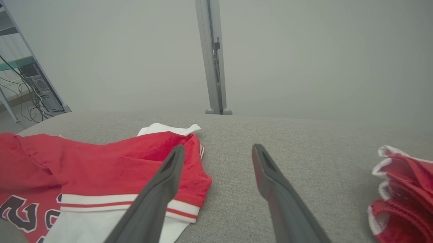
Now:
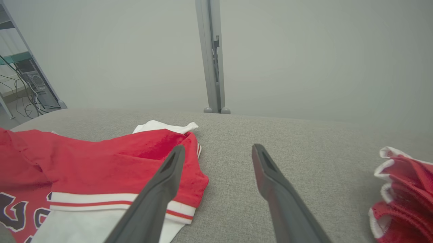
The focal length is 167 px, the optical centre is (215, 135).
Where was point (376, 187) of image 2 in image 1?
[375, 185]
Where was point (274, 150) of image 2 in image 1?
[275, 150]
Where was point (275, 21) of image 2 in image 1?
[274, 22]
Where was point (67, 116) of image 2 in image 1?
[72, 119]
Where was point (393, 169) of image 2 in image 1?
[391, 168]
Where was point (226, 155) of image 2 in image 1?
[228, 156]
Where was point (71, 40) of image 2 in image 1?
[74, 44]
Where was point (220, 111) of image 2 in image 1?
[221, 112]
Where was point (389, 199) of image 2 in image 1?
[387, 197]
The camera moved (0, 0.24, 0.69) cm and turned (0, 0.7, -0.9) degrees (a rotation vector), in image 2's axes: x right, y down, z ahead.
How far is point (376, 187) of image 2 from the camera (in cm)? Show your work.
Match in image 1: (375, 185)
Lens distortion: too large to triangulate
Depth ≈ 19.2 cm
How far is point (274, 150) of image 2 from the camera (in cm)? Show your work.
Match in image 1: (275, 150)
Lens distortion: small
With the camera's turn undone = (275, 150) rotated by (0, -0.7, 0.9) degrees = (272, 151)
Parallax in x = 272 − 274 = -2 px, too small to triangulate
Depth ≈ 26.1 cm
